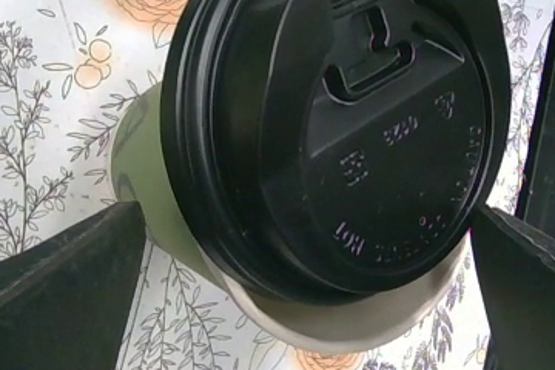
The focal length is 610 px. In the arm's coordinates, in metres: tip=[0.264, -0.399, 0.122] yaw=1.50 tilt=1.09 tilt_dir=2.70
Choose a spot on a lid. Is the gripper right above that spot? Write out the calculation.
Lid: at (336, 108)
Going straight down, the gripper lands at: (307, 218)
Error right in the image ~ -0.017 m (as if seen from straight overhead; perspective puts the point's pixel right of the landing spot)
Error up in the image ~ 0.022 m
Image right, in the arm's axes = (cos(yaw), sin(yaw)) = (cos(1.50), sin(1.50)) = (0.071, 0.997)
Image up, in the arm's axes = (-sin(yaw), cos(yaw)) = (-0.997, 0.071)
Move = error right * image right + error up * image up = -0.017 * (0.071, 0.997) + 0.022 * (-0.997, 0.071) = (-0.023, -0.015) m
Target = tip + move = (0.264, -0.399) + (-0.023, -0.015) = (0.241, -0.414) m
Distance to move = sqrt((-0.023)**2 + (-0.015)**2) = 0.027 m
Lined up (within 0.02 m)? 0.027 >= 0.02, so no
